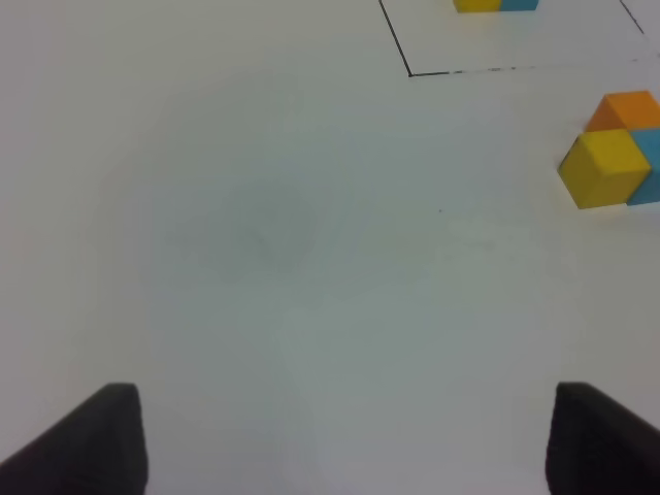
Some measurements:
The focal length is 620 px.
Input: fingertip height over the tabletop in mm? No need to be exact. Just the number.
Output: 228
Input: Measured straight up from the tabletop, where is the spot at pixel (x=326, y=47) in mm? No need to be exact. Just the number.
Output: 0
